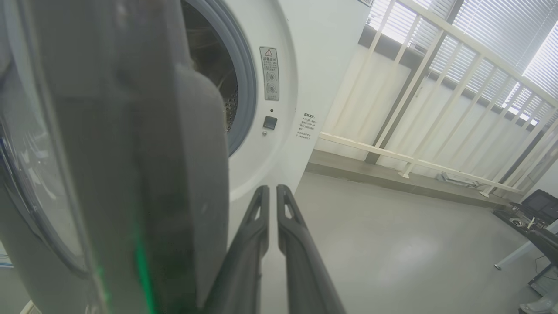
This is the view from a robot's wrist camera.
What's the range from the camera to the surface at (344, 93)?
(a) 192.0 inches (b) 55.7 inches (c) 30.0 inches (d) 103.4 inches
b
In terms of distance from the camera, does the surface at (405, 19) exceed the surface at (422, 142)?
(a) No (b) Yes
a
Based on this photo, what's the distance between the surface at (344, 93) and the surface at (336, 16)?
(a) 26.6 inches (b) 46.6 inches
b
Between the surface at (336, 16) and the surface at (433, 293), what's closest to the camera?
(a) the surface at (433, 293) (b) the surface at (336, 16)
b
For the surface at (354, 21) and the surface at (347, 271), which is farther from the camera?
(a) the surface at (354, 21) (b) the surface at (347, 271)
b
